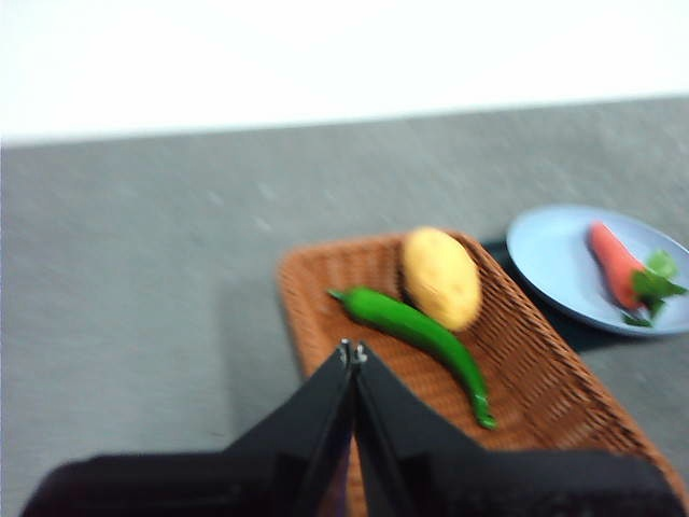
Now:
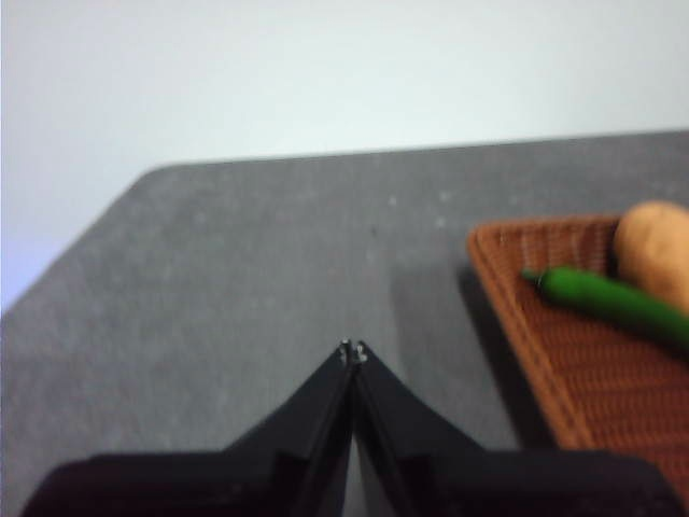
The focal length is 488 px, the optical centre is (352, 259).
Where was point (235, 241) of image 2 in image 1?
[42, 262]
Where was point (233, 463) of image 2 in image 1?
on the gripper
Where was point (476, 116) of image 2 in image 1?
[297, 101]
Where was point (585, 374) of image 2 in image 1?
hidden
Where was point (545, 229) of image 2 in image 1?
[344, 252]
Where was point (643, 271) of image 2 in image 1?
[419, 291]
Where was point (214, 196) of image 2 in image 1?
[11, 199]
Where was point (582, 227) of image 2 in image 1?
[374, 248]
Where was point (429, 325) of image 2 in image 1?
[250, 347]
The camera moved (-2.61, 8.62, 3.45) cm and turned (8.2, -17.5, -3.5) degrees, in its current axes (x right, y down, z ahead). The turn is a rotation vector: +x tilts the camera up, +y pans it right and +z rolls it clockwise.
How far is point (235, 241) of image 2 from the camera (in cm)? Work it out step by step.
Same point in image 1: (42, 262)
Lens distortion: small
Without the rotation = (42, 262) rotated by (-8.2, 17.5, 3.5) degrees = (219, 315)
Parallax in y = 315 − 241 = 74 px
Pixels from centre = 315 − 259 = 56 px
Depth = (focal length × move down − pixels from centre × move ahead) ÷ parallax = (488 × 8.62 − 56 × 3.45) ÷ 74 = (4206.56 − 193.2) ÷ 74 = 4013.36 ÷ 74 = 54.2 cm
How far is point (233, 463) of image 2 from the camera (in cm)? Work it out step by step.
Same point in image 1: it moves with the camera, so can't triangulate
Depth by eye ≈ 5.5 cm
